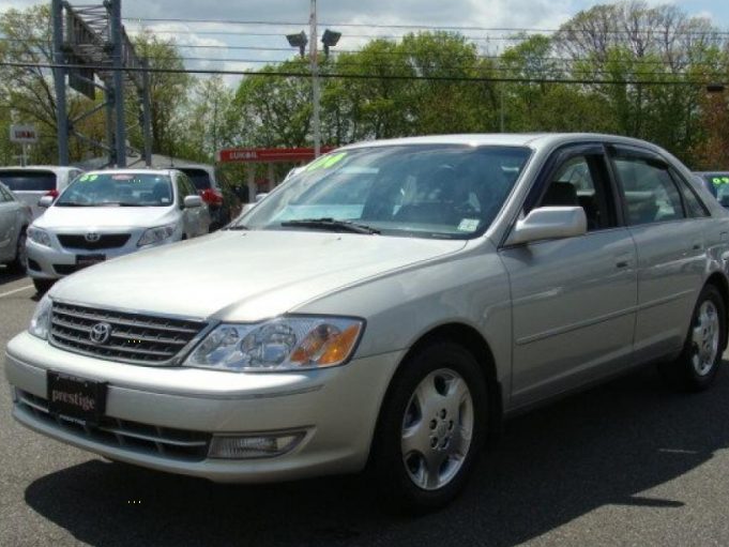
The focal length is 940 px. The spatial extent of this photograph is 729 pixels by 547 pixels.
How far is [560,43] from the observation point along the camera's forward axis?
64.2 m

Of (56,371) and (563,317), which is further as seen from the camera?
(563,317)

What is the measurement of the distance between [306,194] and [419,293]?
5.26 ft

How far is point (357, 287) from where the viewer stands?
3662 millimetres

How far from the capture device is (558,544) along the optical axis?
3.64m

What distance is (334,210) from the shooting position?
488 centimetres

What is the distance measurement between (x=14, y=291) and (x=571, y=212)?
8.63 meters

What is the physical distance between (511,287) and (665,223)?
6.06ft

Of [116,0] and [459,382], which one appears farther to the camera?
[116,0]

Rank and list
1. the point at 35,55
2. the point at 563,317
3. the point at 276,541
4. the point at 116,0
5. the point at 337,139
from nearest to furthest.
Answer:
1. the point at 276,541
2. the point at 563,317
3. the point at 116,0
4. the point at 35,55
5. the point at 337,139

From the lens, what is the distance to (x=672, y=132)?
218 ft

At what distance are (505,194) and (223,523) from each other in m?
2.03

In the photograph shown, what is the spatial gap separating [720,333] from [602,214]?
5.51 ft

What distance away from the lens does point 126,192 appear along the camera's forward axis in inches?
454

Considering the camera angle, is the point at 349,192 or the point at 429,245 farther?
the point at 349,192

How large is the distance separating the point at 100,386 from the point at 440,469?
145 cm

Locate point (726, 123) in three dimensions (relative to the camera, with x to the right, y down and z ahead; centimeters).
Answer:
(1490, -617, 3923)

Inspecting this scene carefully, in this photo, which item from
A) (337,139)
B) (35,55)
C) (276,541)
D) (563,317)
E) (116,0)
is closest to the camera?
(276,541)

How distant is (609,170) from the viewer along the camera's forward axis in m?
5.35

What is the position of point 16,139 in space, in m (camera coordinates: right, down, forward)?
(-11.87, -4.57, 31.92)

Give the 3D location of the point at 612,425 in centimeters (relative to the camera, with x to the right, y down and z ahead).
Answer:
(141, 86, 537)

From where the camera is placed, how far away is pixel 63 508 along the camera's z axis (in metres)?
3.94

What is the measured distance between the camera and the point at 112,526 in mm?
3756
